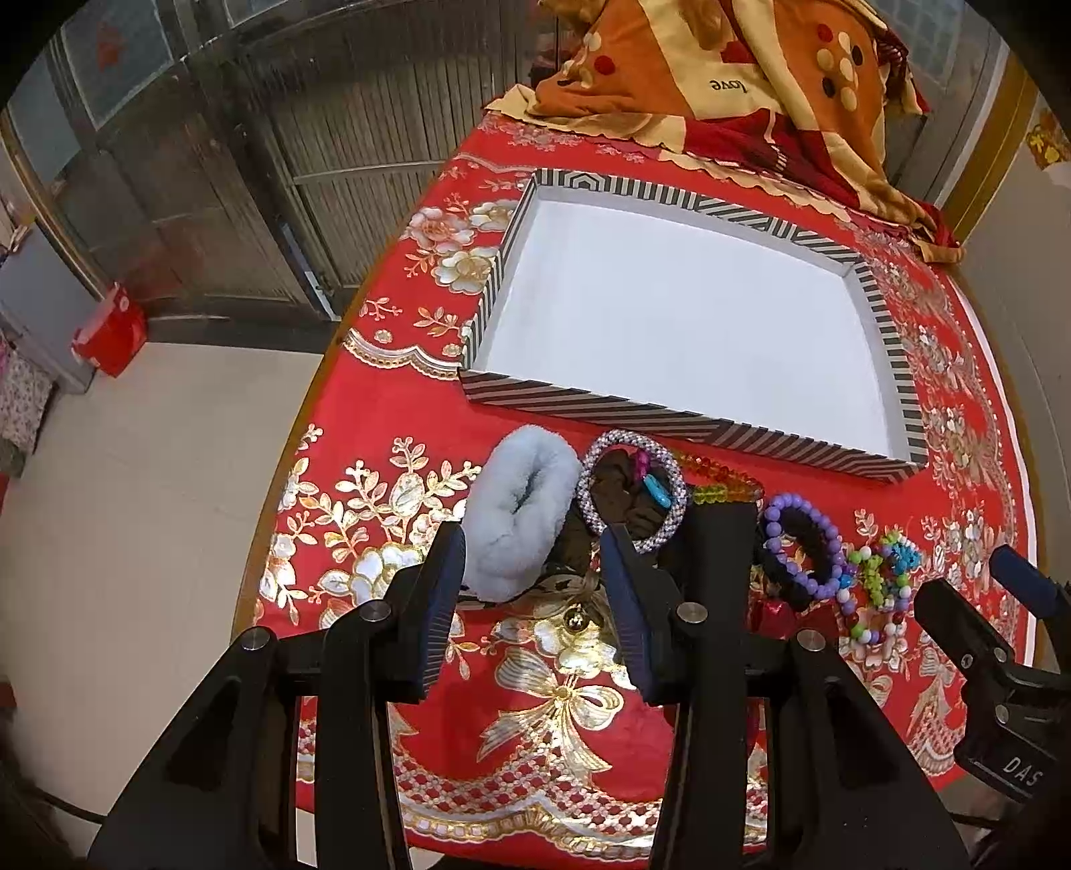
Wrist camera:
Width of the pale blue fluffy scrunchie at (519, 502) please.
3.8 centimeters

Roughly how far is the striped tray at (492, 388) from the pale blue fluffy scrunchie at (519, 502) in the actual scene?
8.3 centimeters

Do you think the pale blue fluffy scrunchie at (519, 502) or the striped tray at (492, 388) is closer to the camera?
the pale blue fluffy scrunchie

